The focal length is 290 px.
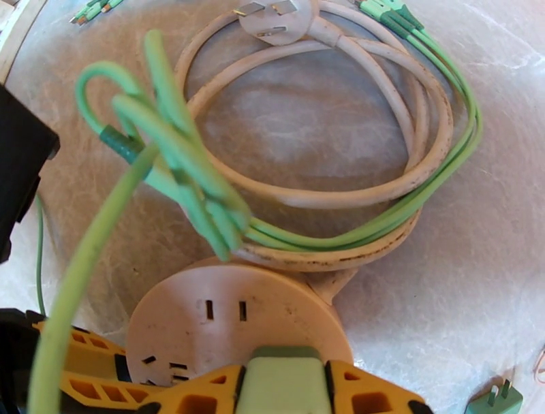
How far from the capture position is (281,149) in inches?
4.99

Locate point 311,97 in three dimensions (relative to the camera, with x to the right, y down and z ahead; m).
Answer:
(0.014, -0.059, 0.125)

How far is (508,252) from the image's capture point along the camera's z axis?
0.407 feet

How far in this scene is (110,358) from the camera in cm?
10.4

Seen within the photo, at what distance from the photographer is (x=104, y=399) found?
6.1 centimetres

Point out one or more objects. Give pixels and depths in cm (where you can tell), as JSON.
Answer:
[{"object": "green plug", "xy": [283, 375], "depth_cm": 8.0}, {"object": "coiled white cable", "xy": [398, 107]}]

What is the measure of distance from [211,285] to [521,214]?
0.172 metres

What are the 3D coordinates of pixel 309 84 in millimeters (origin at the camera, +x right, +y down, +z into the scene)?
(13, -66, 125)

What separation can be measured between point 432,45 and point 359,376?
0.526 feet

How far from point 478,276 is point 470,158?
6.3 centimetres

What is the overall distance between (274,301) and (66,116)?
0.550 ft

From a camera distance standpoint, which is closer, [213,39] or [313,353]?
[313,353]

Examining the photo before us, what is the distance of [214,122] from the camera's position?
127mm

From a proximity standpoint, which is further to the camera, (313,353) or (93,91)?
(93,91)

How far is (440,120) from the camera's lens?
0.111 m

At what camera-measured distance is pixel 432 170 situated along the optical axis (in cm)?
10.8

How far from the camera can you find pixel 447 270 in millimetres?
126
